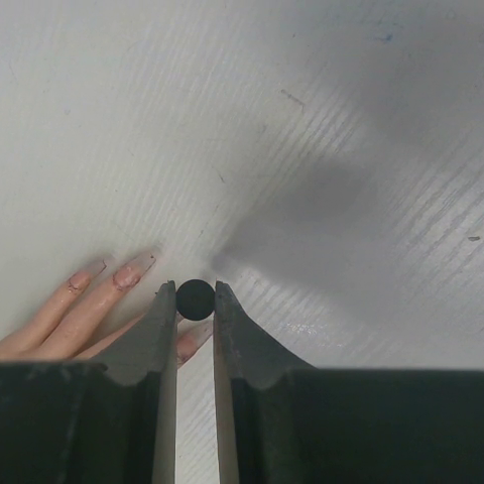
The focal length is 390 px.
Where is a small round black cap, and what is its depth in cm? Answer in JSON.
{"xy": [196, 294], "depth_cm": 15.0}
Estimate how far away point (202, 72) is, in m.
0.161
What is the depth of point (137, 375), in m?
0.069
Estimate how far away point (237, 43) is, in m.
0.153
